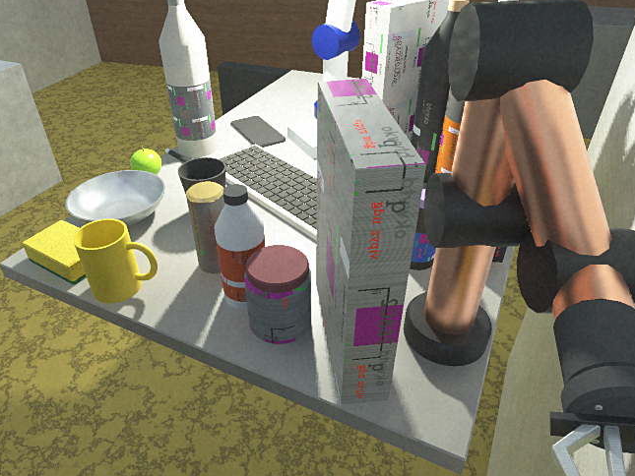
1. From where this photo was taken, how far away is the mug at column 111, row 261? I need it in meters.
0.617 metres.
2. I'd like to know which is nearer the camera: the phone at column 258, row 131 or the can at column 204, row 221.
The can.
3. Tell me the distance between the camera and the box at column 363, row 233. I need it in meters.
0.396 metres.
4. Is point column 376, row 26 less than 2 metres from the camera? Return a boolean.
True
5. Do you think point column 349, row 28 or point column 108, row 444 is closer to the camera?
Point column 349, row 28.
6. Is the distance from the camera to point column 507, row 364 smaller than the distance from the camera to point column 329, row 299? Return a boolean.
False
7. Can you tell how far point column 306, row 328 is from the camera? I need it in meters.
0.607 metres.
